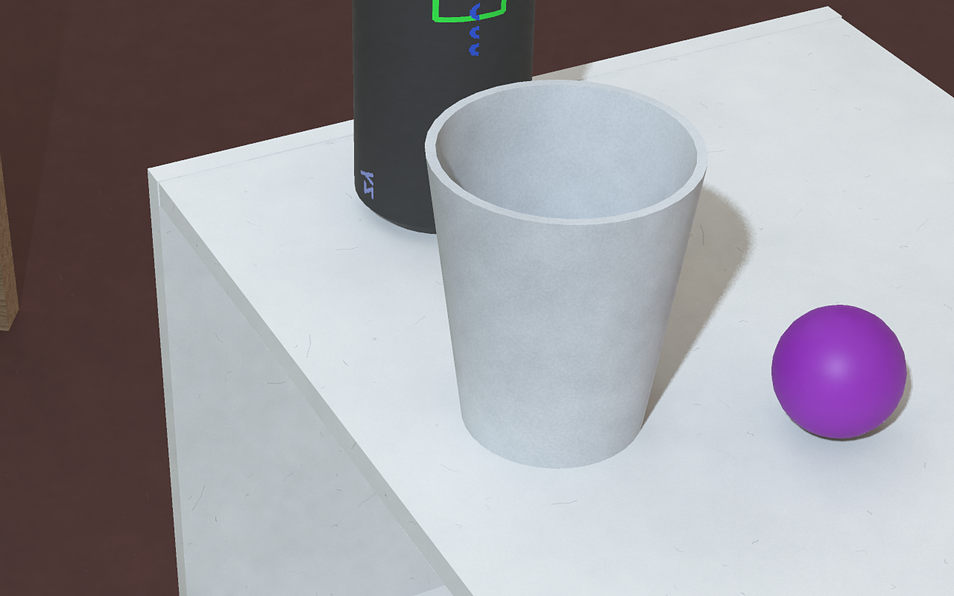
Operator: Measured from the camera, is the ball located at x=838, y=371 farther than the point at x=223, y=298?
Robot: no
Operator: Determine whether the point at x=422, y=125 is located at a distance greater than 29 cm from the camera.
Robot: yes
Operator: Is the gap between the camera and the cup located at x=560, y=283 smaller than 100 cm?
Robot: yes
